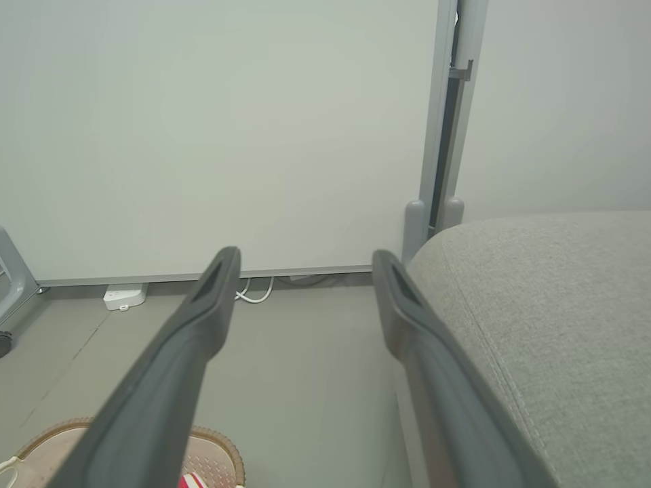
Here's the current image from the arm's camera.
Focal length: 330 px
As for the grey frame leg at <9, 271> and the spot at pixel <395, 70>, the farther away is the grey frame leg at <9, 271>.
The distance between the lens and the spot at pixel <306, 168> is 0.658 m.
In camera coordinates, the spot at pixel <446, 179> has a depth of 0.684 m.
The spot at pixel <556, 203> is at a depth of 0.712 m.
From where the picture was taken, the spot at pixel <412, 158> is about 0.656 m away.
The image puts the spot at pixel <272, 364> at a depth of 0.656 m.
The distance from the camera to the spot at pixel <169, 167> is 0.648 m.
